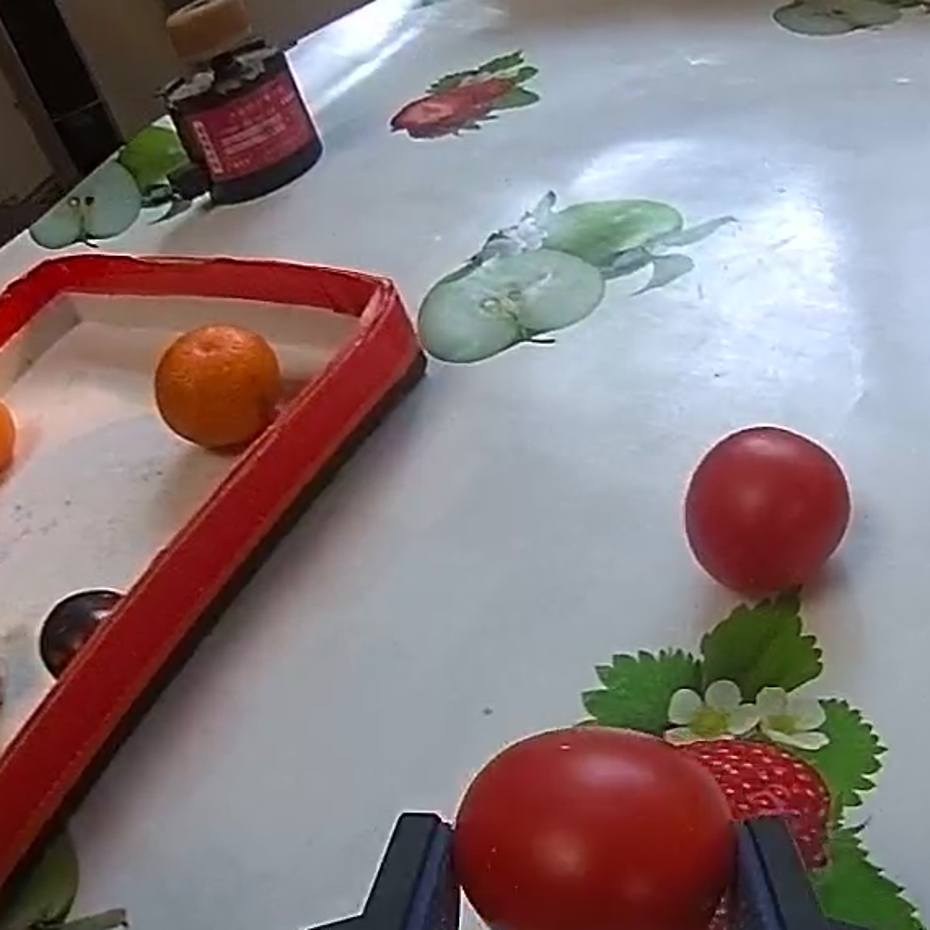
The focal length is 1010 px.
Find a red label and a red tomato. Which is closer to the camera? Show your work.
Red label: at (236, 137), depth ≈ 38.2 cm
Red tomato: at (590, 842), depth ≈ 10.6 cm
Compare the depths: 10.6 < 38.2
Answer: red tomato
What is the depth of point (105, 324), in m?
0.339
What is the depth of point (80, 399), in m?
0.318
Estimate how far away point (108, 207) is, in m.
0.416
